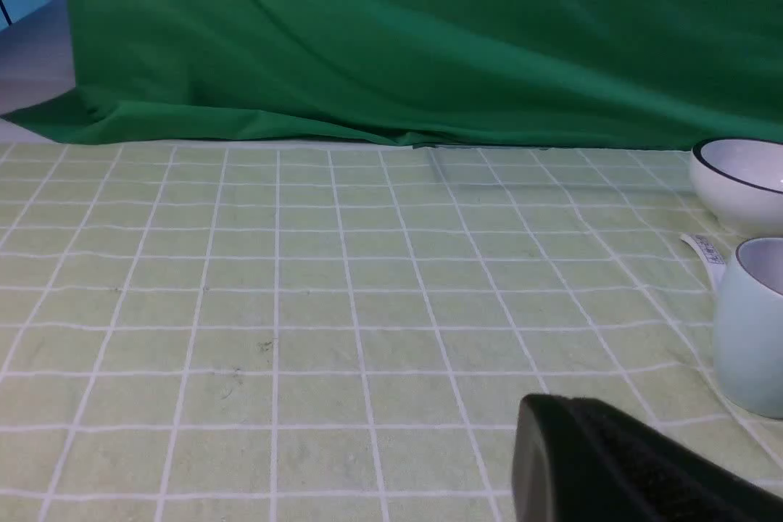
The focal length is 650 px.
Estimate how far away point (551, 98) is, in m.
0.62
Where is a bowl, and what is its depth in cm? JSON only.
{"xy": [736, 164], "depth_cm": 52.7}
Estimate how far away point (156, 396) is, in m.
0.33
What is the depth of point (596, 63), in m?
0.62
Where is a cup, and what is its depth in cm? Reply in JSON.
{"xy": [745, 280], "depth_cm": 31.4}
